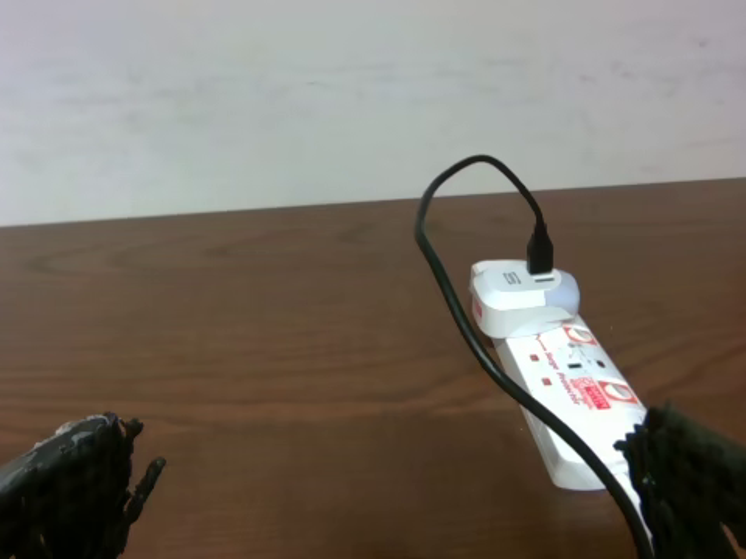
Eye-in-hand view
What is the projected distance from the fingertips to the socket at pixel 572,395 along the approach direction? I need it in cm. That'd be 16.3 centimetres.
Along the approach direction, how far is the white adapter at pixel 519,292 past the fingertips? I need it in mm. Estimated 228 millimetres.
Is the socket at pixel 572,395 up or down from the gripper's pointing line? Go down.
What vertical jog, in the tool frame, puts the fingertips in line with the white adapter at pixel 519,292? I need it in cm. It's 7.7 centimetres down in the gripper's frame.
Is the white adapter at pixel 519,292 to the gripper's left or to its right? The white adapter at pixel 519,292? right.
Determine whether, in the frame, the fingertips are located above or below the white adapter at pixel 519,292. The fingertips appear below the white adapter at pixel 519,292 in the frame.
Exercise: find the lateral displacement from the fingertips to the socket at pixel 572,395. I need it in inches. 4.5 inches to the right or so.
